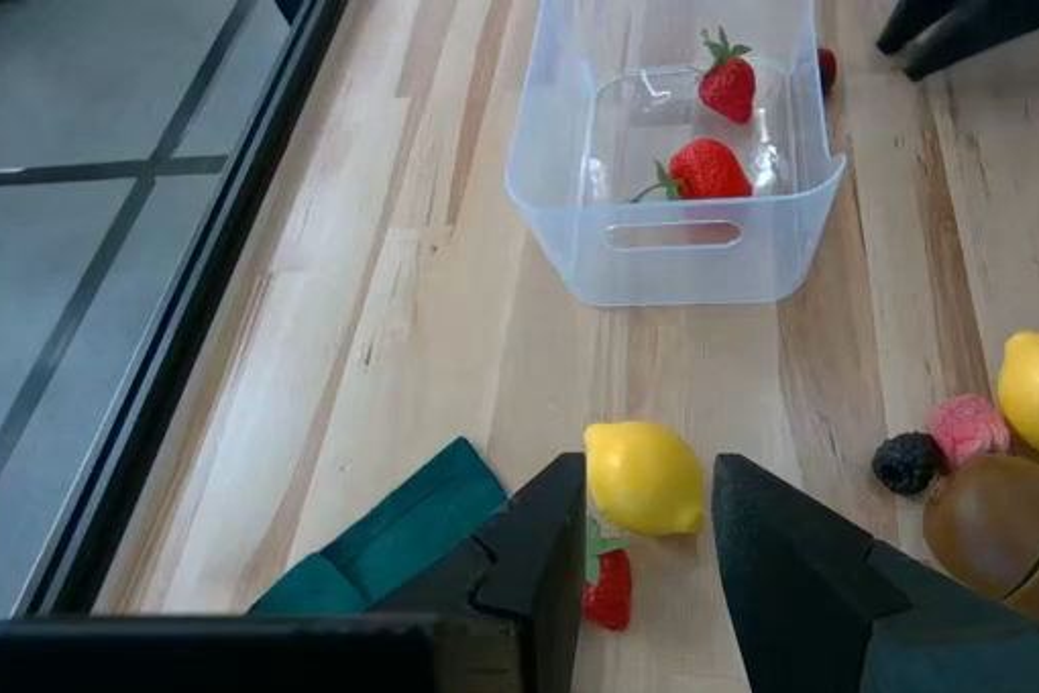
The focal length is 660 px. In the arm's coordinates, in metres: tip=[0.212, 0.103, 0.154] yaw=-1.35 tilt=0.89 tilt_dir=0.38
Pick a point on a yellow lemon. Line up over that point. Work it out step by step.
Yellow lemon: pixel (644, 475)
Going straight down, the gripper lands at: (718, 640)
Error right in the picture: about -0.022 m
Error up in the picture: about 0.057 m
Picture right, in the arm's axes = (cos(yaw), sin(yaw)) = (cos(-1.35), sin(-1.35)) = (0.219, -0.976)
Picture up, in the arm's axes = (-sin(yaw), cos(yaw)) = (0.976, 0.219)
Move = error right * picture right + error up * picture up = -0.022 * (0.219, -0.976) + 0.057 * (0.976, 0.219) = (0.051, 0.034) m
New position = tip + move = (0.212, 0.103) + (0.051, 0.034) = (0.263, 0.137) m
Distance to move = sqrt(0.051^2 + 0.034^2) = 0.061 m
Already lined up (within 0.02 m)? 0.061 >= 0.02, so no
